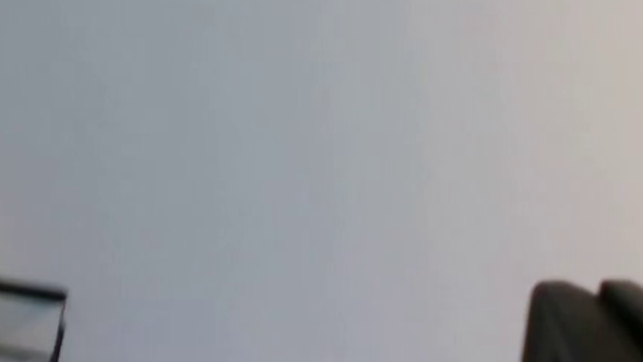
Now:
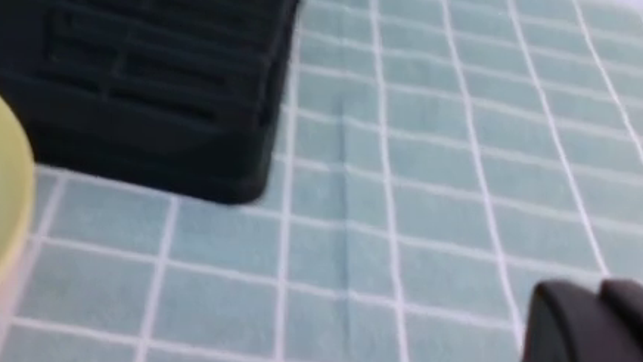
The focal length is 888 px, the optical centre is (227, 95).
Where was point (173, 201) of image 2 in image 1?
out of view
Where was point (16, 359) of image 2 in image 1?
out of view
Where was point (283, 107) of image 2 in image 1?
out of view
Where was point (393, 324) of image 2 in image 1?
out of view
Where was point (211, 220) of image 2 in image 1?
out of view
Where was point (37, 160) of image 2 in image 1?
out of view
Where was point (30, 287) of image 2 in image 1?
out of view
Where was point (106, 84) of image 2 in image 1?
out of view
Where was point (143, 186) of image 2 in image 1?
out of view
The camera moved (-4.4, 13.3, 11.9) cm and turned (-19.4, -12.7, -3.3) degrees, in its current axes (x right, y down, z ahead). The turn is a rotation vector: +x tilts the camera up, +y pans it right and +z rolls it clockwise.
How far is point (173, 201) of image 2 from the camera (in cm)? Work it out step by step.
Same point in image 1: out of view, so can't triangulate
Depth ≈ 39.8 cm
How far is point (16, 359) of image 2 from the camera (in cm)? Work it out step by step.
Same point in image 1: out of view, so can't triangulate
Depth ≈ 31.9 cm
